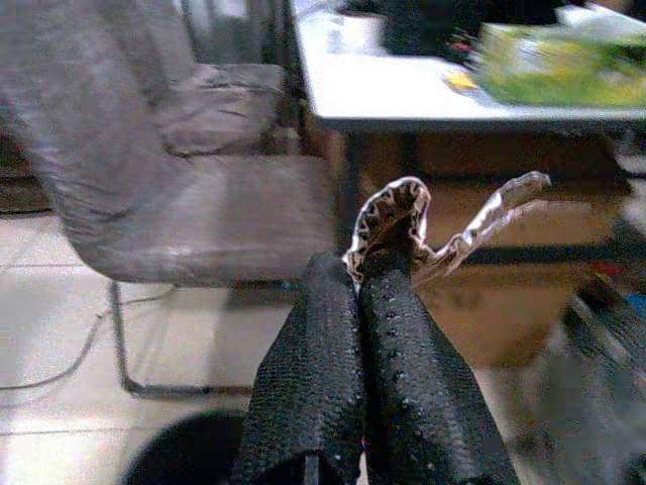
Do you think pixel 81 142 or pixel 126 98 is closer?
pixel 81 142

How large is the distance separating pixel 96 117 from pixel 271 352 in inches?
32.16

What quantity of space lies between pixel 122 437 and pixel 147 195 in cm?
52.5

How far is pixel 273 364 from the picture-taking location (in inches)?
2.54

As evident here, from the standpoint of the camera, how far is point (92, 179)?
0.69m

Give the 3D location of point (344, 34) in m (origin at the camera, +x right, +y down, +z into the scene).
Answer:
(0.044, -0.359, 0.717)

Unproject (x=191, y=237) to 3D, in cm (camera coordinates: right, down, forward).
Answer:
(-23.2, -0.1, 73.9)

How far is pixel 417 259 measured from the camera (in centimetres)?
8.9

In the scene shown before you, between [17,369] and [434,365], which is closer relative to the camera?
[434,365]

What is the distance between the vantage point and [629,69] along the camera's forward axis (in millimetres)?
441

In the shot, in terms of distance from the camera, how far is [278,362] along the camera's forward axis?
2.52 inches

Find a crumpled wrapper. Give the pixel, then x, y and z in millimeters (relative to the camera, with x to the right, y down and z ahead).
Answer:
[455,250], at (29, 2, 88)

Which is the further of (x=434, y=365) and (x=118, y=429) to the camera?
(x=118, y=429)

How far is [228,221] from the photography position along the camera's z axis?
78.4cm

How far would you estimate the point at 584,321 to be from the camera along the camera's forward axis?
1004 mm

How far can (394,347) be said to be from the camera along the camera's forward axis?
0.06 meters

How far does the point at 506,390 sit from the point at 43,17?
118.9 centimetres

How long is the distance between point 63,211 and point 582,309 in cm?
114.9
